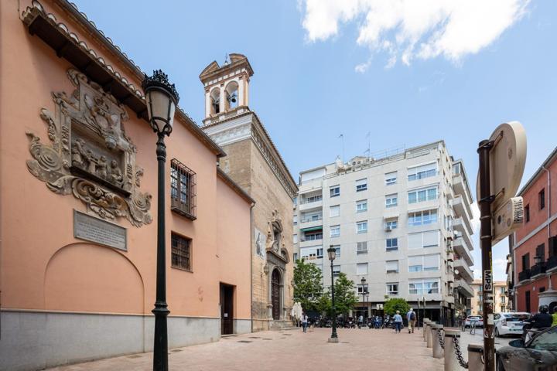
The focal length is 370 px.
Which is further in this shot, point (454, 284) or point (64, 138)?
point (454, 284)

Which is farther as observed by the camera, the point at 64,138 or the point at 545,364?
the point at 64,138

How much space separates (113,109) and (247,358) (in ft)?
23.5

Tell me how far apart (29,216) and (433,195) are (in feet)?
136

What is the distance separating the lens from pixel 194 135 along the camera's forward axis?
13.6m

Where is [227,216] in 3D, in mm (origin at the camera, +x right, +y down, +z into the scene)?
(-2352, 1454, 17078)

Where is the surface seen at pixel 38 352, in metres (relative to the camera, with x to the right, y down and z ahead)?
(-4.23, 2.95, 6.47)

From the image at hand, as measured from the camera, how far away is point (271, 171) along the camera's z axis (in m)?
25.7

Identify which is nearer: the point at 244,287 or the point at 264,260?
the point at 244,287

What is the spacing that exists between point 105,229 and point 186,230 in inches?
153

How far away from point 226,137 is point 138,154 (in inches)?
461

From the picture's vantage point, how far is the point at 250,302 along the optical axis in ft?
62.8

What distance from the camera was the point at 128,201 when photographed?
9.50m

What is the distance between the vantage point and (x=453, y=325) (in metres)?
45.0

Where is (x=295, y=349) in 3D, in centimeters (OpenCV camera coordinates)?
(52, 515, 1153)

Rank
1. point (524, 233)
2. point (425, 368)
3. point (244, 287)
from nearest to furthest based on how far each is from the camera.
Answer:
1. point (425, 368)
2. point (244, 287)
3. point (524, 233)

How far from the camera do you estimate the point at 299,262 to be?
40.8 metres

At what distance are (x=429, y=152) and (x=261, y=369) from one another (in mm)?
40545

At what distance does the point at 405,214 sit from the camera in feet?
144

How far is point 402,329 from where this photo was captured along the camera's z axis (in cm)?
2942

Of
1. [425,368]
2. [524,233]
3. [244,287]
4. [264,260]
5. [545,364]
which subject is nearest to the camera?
[545,364]

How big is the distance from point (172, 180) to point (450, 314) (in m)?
43.2

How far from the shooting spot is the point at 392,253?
144 feet
